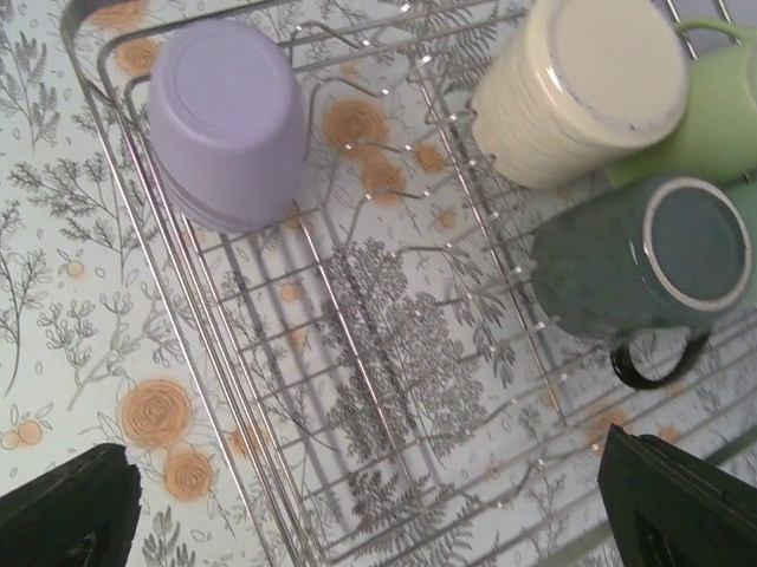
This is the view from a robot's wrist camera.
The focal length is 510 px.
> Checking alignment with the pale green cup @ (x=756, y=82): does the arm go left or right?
right
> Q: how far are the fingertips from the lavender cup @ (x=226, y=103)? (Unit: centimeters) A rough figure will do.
~15cm
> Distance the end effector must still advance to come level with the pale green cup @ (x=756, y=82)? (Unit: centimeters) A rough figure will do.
~22cm
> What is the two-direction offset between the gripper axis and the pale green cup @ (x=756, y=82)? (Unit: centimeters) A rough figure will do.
right by 20cm and up by 6cm
